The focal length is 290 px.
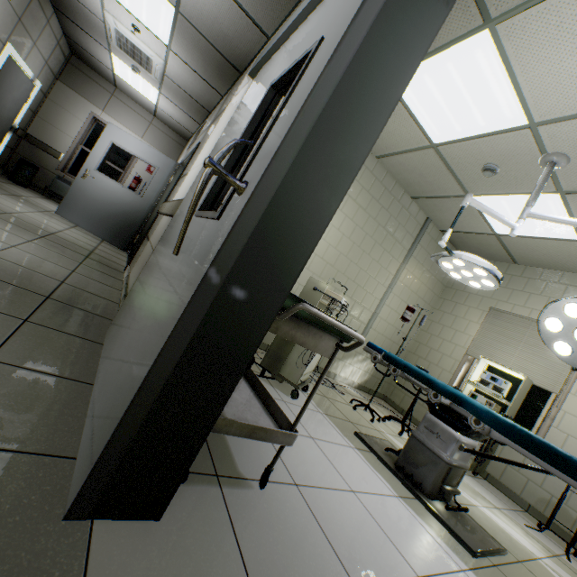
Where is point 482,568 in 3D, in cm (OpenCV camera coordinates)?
(122, 176, 181)

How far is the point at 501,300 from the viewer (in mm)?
4926

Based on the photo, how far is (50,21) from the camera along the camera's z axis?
5.40 meters

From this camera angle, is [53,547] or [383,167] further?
[383,167]

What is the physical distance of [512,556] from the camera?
2.20 m

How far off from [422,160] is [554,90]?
1.58m

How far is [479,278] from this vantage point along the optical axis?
2.94 m

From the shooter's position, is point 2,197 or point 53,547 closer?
point 53,547

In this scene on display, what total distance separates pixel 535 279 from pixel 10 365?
6.28 metres

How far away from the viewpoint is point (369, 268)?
4781mm

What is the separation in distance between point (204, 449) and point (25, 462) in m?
0.72

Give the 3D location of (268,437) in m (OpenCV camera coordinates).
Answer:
(-0.09, 0.68, 1.32)

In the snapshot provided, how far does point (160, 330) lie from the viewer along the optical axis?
3.09 feet

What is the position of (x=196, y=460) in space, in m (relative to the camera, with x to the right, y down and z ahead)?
(-0.43, 0.80, 1.35)

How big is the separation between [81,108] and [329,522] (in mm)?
9678

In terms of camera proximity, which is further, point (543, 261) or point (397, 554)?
point (543, 261)

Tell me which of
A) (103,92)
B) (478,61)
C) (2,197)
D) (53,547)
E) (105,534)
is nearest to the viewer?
(53,547)

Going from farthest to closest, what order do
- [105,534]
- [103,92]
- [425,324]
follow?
[103,92]
[425,324]
[105,534]

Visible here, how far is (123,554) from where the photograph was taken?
83 centimetres

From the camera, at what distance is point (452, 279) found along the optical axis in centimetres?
578

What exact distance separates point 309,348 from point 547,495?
4.45 meters

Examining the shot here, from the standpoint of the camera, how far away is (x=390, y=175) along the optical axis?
4.52 meters

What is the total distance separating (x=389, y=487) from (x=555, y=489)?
3012 mm
